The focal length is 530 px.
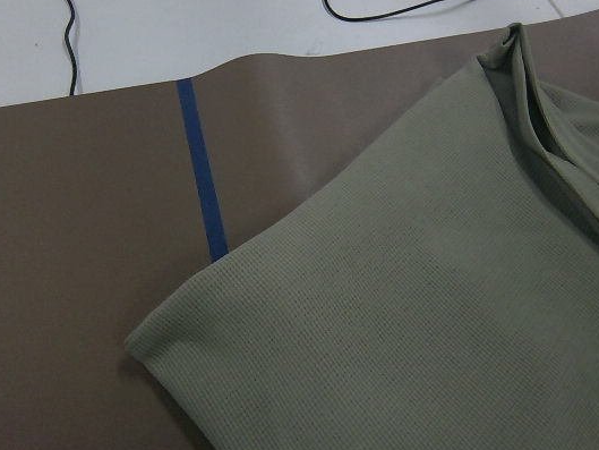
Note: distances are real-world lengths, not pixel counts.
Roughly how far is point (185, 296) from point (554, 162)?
22.7 cm

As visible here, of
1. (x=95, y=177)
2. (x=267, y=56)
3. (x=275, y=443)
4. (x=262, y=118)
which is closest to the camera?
(x=275, y=443)

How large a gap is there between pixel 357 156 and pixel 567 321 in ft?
0.488

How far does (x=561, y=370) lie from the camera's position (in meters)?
0.264

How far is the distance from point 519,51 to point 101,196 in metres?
0.284

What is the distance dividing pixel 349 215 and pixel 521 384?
0.123 m

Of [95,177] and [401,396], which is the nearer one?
[401,396]

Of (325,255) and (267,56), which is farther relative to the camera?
(267,56)

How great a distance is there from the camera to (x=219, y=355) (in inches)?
10.30

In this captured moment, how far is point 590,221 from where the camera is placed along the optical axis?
0.306 meters

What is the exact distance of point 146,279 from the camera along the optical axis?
281 mm

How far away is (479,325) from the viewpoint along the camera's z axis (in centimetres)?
27.4

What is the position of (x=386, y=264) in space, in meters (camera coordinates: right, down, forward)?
(0.048, 0.022, 0.290)

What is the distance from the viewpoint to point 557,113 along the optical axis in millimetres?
349

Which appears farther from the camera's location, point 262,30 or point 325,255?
point 262,30

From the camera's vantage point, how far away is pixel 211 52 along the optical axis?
518 millimetres

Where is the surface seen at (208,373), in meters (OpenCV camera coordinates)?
(-0.044, 0.072, 0.257)

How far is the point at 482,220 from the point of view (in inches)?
12.09

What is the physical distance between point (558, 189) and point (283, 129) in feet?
0.560

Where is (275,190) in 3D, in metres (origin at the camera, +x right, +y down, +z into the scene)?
(-0.014, -0.020, 0.312)

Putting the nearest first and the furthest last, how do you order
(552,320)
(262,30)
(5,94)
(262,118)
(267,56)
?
(552,320) < (262,118) < (267,56) < (5,94) < (262,30)

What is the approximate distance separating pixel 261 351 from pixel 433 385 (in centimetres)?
8.6

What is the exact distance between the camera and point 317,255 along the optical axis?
0.288 meters
